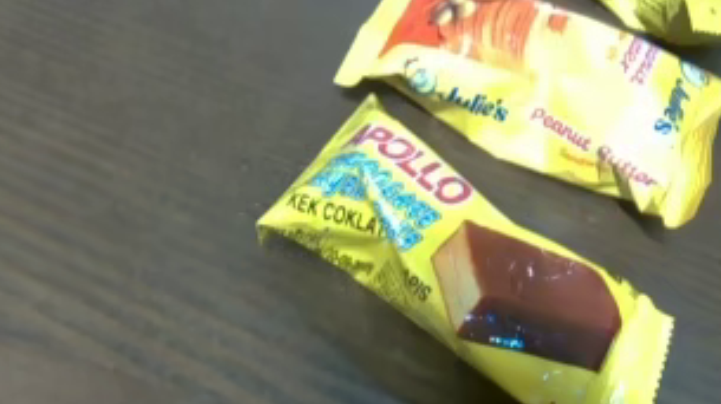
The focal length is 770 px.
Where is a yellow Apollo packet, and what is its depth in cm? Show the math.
Position in the image: (535, 315)
Edge pixels: (313, 163), (653, 403)
Apparent size = √((653 − 313)² + (403 − 163)²) = 416 px
Real size ≈ 10.4 cm
Depth = focal length × real size / apparent size = 770 × 10.4 / 416 = 19.2 cm
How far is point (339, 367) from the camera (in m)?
0.20
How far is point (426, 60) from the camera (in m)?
0.23
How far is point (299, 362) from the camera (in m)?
0.20
